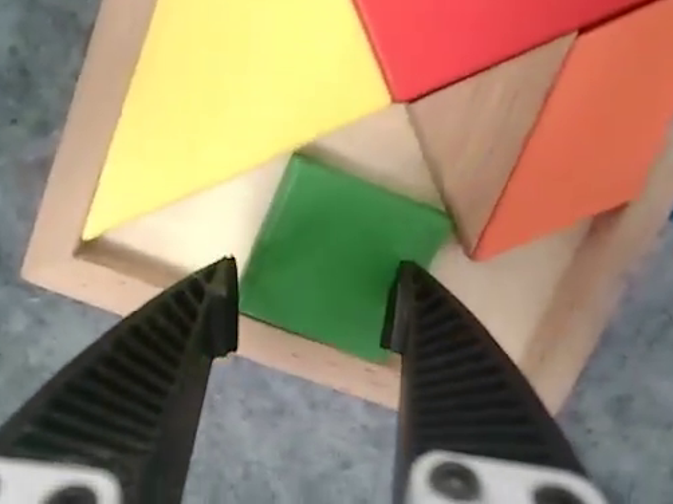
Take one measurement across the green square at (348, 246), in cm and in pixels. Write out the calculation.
Actual size ≈ 3.6 cm
Endpoints: (312, 338), (373, 184)
Apparent size = √((373 - 312)² + (338 - 184)²) = 166 px
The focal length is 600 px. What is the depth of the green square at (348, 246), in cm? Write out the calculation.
Depth = focal length · actual size / apparent size = 600 · 3.6 / 166 = 13.0 cm
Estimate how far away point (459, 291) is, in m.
0.134
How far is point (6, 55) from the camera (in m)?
0.125
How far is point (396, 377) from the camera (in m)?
0.133
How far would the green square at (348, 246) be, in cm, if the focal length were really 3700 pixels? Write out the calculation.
Depth = focal length · actual size / apparent size = 3700 · 3.6 / 166 = 80.2 cm
